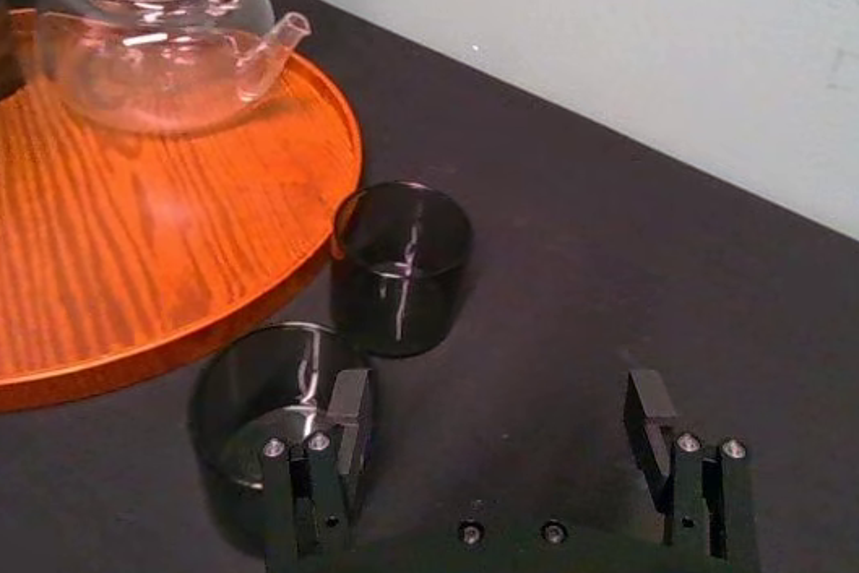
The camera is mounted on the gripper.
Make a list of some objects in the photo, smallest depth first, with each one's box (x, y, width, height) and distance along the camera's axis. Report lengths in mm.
dark glass cup: [188, 321, 179, 233], 261 mm
dark glass cup: [331, 182, 142, 175], 346 mm

